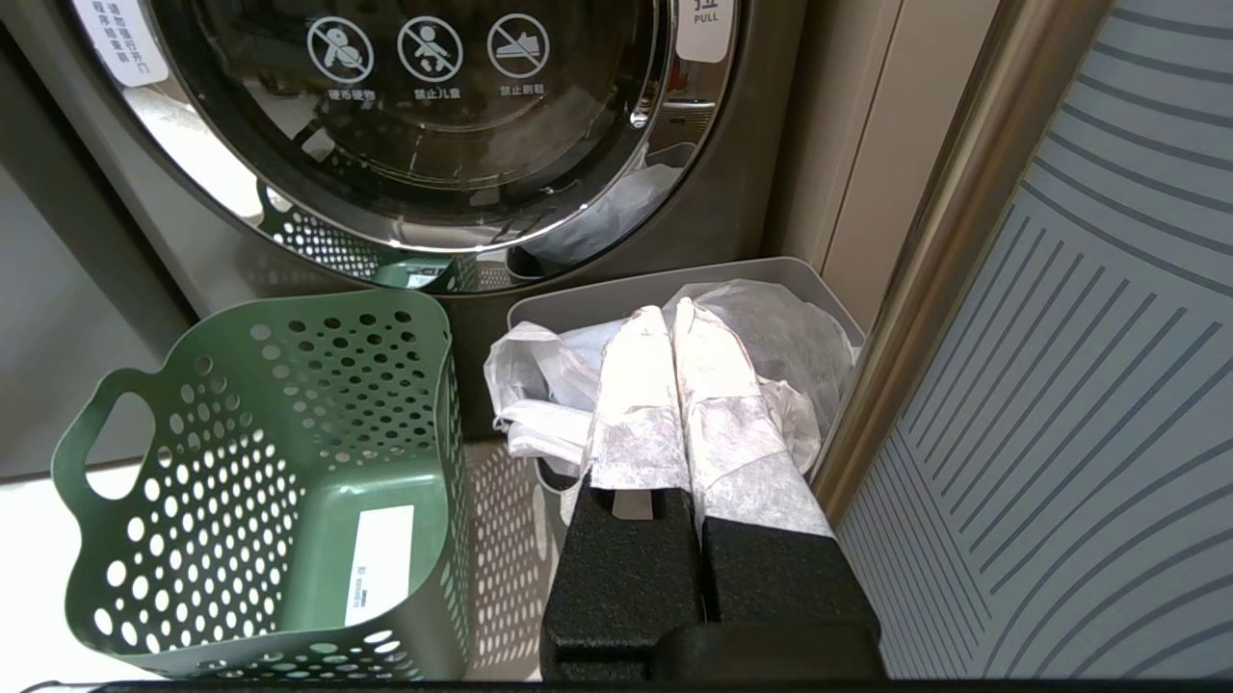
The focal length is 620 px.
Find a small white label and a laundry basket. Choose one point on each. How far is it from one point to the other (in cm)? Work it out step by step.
Small white label: pixel (379, 585), depth: about 75.7 cm
Laundry basket: pixel (272, 566), depth: about 73.1 cm
Difference across the image: about 12.1 cm
Depth difference = 75.7 - 73.1 = 2.6 cm
Straight-line distance = sqrt(difference across the image^2 + depth difference^2) = sqrt(12.1^2 + 2.6^2) = 12.4 cm
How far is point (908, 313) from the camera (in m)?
0.332
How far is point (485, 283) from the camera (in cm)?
69.1
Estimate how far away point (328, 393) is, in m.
0.761
